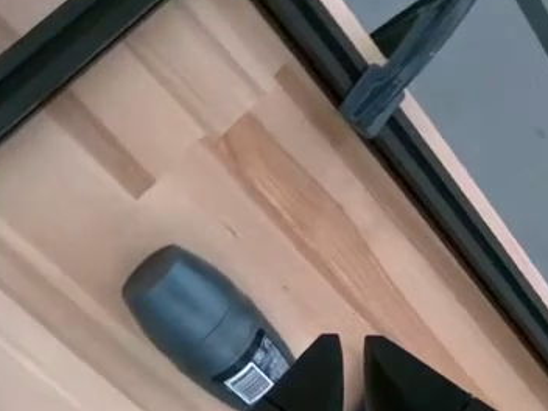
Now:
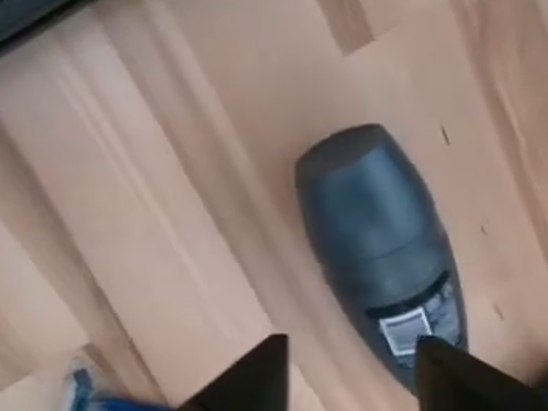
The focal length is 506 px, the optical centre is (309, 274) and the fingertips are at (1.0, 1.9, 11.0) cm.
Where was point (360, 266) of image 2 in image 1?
[197, 347]
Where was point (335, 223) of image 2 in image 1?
[167, 323]
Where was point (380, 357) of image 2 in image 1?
[236, 408]
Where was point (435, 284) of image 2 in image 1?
[255, 340]
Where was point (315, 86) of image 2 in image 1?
[121, 227]
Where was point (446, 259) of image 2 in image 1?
[256, 319]
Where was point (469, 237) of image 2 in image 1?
[275, 296]
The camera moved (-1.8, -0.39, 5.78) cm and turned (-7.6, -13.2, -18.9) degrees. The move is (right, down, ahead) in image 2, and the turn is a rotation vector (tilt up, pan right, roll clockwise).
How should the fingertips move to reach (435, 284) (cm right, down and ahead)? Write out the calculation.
In image 1: (255, 340)
Lens distortion: small
Without the rotation = (255, 340) rotated by (7.6, 13.2, 18.9) degrees = (363, 272)
Disparity in x = 363 − 435 = -72 px
Pixels from centre = 363 − 309 = 54 px
Depth = (focal length × move right − pixels from centre × move ahead) / disparity = (506 × (-1.8) − 54 × 5.78) / (-72) = (-910.8 − 312.12) / (-72) = -1222.92 / (-72) = 17.0 cm
Right of the camera = (x − centre x) × depth / focal length = (435 − 309) × 17.0 / 506 = 4.2 cm
Down from the camera = (y − centre y) × depth / focal length = (284 − 274) × 17.0 / 506 = 0.3 cm
Offset = (right, down, depth) − fingertips = (4.2, 0.3, 17.0) − (1.0, 1.9, 11.0) = (3.2, -1.6, 6.0) cm
Would closing now pinch that exact spot? no
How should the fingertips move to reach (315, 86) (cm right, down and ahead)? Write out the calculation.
In image 1: (121, 227)
Lens distortion: small
Without the rotation = (121, 227) rotated by (7.6, 13.2, 18.9) degrees = (275, 124)
Disparity in x = 275 − 315 = -40 px
Pixels from centre = 275 − 309 = -34 px
Depth = (focal length × move right − pixels from centre × move ahead) / disparity = (506 × (-1.8) − (-34) × 5.78) / (-40) = (-910.8 − (-196.52)) / (-40) = -714.28 / (-40) = 17.9 cm
Right of the camera = (x − centre x) × depth / focal length = (315 − 309) × 17.9 / 506 = 0.2 cm
Down from the camera = (y − centre y) × depth / focal length = (86 − 274) × 17.9 / 506 = -6.7 cm
Offset = (right, down, depth) − fingertips = (0.2, -6.7, 17.9) − (1.0, 1.9, 11.0) = (-0.8, -8.6, 6.9) cm
Would closing now pinch that exact spot? no
